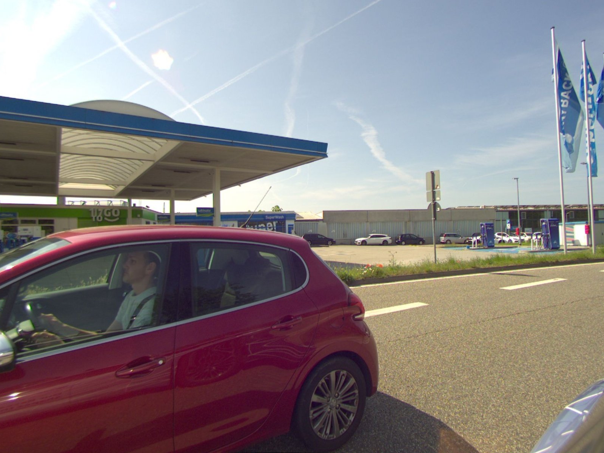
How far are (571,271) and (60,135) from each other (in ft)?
57.6

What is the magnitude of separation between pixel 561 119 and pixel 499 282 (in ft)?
39.1

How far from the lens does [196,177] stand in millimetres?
23162

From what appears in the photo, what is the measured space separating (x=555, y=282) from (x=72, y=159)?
20501 mm

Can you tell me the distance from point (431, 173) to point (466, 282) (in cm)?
414

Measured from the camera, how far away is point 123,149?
19.4m

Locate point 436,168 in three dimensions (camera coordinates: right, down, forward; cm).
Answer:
(428, -178, 1231)

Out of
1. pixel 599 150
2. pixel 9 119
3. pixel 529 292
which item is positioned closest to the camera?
pixel 529 292

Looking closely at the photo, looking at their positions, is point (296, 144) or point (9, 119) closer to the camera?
point (9, 119)

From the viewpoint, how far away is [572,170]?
1837 cm

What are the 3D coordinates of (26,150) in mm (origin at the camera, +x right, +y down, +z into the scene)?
(-11415, -3045, 14752)

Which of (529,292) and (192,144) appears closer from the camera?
(529,292)

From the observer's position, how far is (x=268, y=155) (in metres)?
17.7

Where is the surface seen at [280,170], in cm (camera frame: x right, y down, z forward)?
(-125, -308, 2134)

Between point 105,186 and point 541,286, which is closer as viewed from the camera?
point 541,286

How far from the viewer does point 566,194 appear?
17224 mm

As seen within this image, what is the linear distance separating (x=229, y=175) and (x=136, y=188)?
28.2ft

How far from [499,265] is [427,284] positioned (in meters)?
4.61

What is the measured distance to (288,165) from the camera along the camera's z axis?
20213mm

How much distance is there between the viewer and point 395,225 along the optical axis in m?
52.4

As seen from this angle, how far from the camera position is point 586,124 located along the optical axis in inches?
710

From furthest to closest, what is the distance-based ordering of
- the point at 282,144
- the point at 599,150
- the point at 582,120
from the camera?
the point at 599,150 > the point at 582,120 > the point at 282,144

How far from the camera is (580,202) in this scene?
186 feet
